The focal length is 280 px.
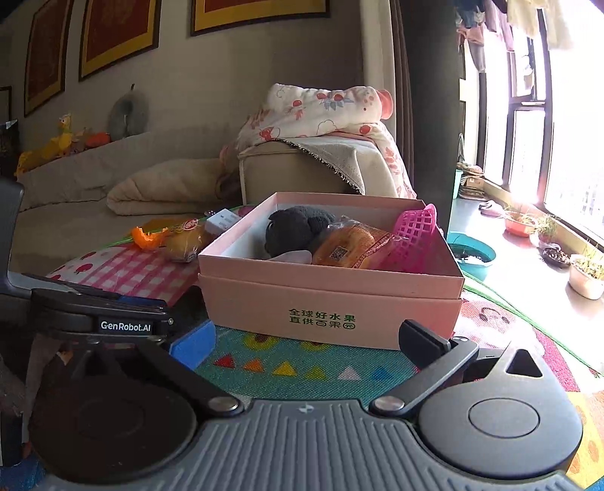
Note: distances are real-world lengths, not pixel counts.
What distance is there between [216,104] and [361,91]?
37.91 inches

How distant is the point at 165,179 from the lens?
698mm

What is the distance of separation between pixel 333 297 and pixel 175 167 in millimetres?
777

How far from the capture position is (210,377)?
181 millimetres

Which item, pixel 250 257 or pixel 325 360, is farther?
pixel 250 257

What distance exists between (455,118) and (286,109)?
27.37 inches

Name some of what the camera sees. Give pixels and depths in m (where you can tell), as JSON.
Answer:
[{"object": "pink plastic mesh basket", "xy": [415, 238]}, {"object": "pink cardboard box", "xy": [332, 302], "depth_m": 0.191}]

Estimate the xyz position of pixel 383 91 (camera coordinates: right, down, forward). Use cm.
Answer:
(15.3, -32.6, 48.1)

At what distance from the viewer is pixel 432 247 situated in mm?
241

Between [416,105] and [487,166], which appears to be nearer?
[416,105]

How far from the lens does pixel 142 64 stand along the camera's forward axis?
3.549 feet

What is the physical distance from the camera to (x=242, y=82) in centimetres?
112.1

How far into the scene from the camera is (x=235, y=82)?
1124 mm

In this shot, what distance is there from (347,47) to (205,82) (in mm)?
693

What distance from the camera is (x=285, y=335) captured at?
215mm

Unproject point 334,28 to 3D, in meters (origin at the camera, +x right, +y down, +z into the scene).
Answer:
(0.127, -1.020, 0.967)

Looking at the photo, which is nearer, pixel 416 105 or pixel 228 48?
pixel 416 105

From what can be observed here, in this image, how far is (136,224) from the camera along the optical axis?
0.693 metres
